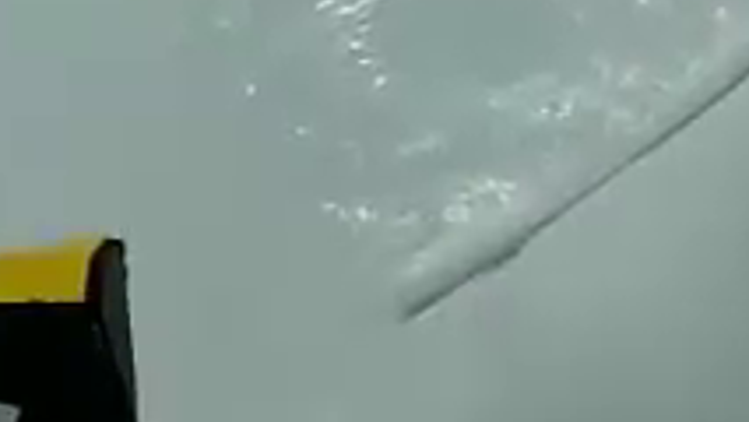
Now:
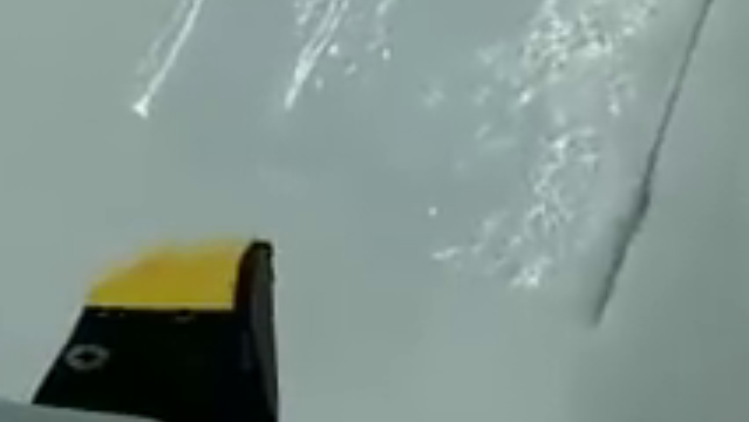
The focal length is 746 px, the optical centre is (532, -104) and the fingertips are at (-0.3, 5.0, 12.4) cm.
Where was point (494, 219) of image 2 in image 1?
[383, 204]
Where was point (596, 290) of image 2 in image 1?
[425, 294]
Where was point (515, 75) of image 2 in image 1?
[477, 113]
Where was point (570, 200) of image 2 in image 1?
[458, 220]
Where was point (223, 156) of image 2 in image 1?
[198, 68]
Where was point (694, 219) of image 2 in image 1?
[558, 280]
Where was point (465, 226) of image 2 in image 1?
[361, 197]
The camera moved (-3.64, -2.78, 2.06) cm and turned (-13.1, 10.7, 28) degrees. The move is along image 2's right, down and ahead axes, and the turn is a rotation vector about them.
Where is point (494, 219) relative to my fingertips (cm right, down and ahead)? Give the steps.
In image 1: (383, 204)
Lens distortion: large, but it has little effect on this depth
With the camera's turn undone = (383, 204) rotated by (13.1, -10.7, -28) degrees = (373, 96)
Disparity in y = 96 - 219 = -123 px
Pixels from centre = 96 - (-104) = 200 px
Depth = (focal length × move down - pixels from centre × move ahead) / disparity = (746 × (-2.78) - 200 × 2.06) / (-123) = (-2073.88 - 412) / (-123) = -2485.88 / (-123) = 20.2 cm
Right of the camera ≈ -1.1 cm
Down from the camera ≈ 9.4 cm
From the fingertips = (right, down, depth) - fingertips = (-1.1, 9.4, 20.2) - (-0.3, 5.0, 12.4) = (-0.8, 4.4, 7.8) cm
Is that point where the fingertips would close? no
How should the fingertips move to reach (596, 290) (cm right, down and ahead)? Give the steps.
In image 1: (425, 294)
Lens distortion: large, but it has little effect on this depth
With the camera's turn undone = (425, 294) rotated by (13.1, -10.7, -28) degrees = (449, 142)
Disparity in y = 142 - 290 = -148 px
Pixels from centre = 142 - (-104) = 246 px
Depth = (focal length × move down - pixels from centre × move ahead) / disparity = (746 × (-2.78) - 246 × 2.06) / (-148) = (-2073.88 - 506.76) / (-148) = -2580.64 / (-148) = 17.4 cm
Right of the camera ≈ 1.7 cm
Down from the camera ≈ 10.2 cm
From the fingertips = (right, down, depth) - fingertips = (1.7, 10.2, 17.4) - (-0.3, 5.0, 12.4) = (2.0, 5.2, 5.0) cm
Is that point where the fingertips would close? no
